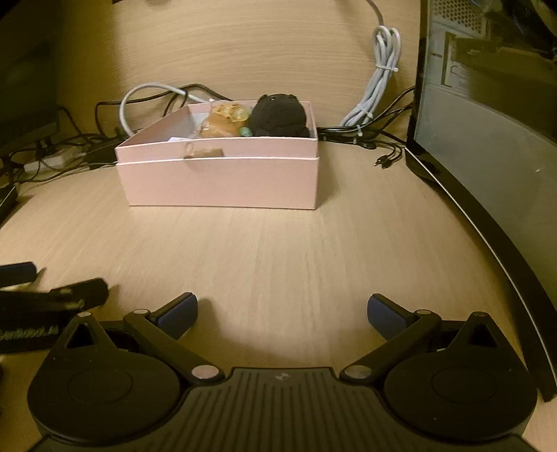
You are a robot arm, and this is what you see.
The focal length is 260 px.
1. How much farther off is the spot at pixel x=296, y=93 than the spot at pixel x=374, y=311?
24.1 cm.
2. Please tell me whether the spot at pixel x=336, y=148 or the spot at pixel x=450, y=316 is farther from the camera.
The spot at pixel x=336, y=148.
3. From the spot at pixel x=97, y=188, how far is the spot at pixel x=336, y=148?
35.1 cm.
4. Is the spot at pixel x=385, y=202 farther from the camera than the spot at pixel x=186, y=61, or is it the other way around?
The spot at pixel x=186, y=61.
